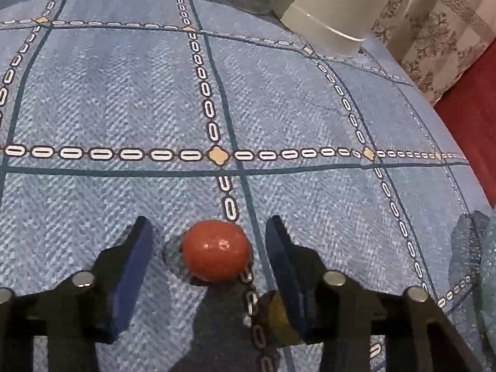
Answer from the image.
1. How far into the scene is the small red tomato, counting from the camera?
11 cm
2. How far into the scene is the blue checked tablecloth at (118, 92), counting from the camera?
17 cm
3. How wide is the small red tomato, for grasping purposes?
3 cm
